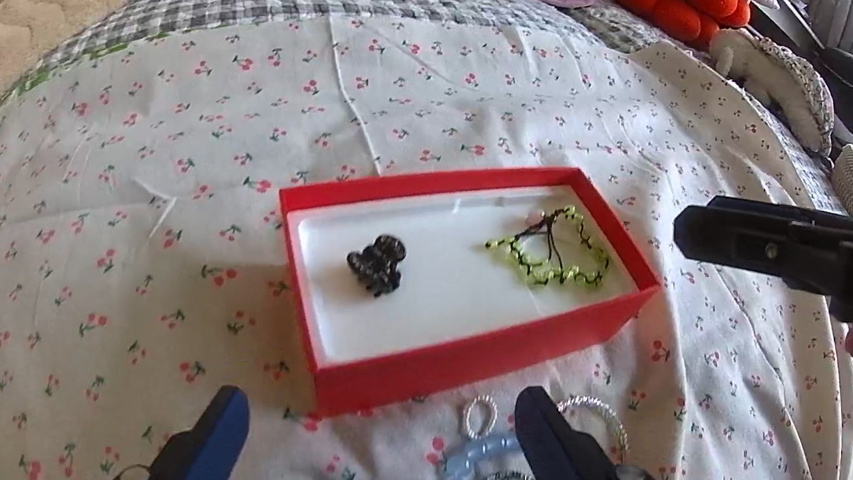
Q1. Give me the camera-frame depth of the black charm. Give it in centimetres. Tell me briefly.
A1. 17.3 centimeters, roughly.

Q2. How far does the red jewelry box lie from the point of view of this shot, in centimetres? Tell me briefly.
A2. 16.6 centimeters from the camera.

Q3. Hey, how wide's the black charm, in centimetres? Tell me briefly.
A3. It measures about 2.3 centimeters.

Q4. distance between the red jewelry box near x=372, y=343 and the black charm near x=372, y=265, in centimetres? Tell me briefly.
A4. Looks like 3.3 centimeters.

